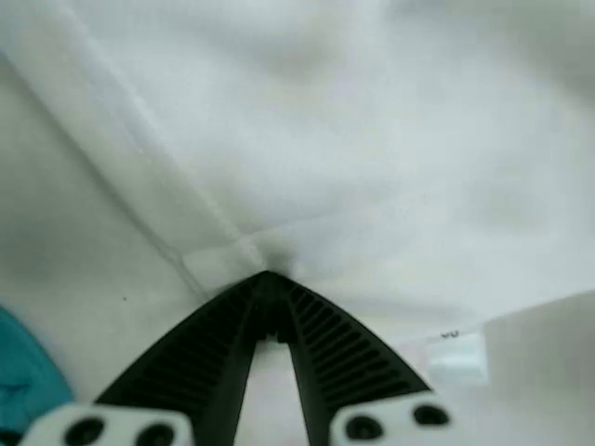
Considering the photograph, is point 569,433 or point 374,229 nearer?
point 374,229

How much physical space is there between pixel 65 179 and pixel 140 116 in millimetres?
24

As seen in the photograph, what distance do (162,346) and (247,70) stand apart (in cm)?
6.5

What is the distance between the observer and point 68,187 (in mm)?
103

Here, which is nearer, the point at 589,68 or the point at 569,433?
the point at 589,68

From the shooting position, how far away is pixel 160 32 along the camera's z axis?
93mm

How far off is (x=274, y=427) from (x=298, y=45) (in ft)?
0.40

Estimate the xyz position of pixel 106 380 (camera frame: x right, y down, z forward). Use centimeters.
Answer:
(-6.0, 5.0, 13.2)

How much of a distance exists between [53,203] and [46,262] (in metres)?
0.02

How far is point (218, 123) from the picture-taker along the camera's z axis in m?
0.10

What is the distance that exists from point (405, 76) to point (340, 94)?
0.62 inches

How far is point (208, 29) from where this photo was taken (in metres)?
0.09

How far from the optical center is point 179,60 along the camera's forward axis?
96 millimetres

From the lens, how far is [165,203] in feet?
0.35

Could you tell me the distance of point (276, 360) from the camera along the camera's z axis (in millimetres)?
130

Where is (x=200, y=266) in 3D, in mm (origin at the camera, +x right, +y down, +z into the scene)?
(-27, 12, 116)

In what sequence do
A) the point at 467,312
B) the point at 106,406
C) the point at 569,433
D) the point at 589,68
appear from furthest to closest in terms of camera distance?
1. the point at 569,433
2. the point at 467,312
3. the point at 589,68
4. the point at 106,406

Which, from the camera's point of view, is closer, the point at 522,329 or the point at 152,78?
the point at 152,78

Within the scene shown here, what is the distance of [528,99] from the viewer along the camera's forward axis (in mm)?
102

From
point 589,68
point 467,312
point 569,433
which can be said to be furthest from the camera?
point 569,433

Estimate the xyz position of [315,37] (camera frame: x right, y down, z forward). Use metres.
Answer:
(0.004, -0.041, 0.094)

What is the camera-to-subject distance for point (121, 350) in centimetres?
12.6

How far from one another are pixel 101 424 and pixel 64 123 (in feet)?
0.21
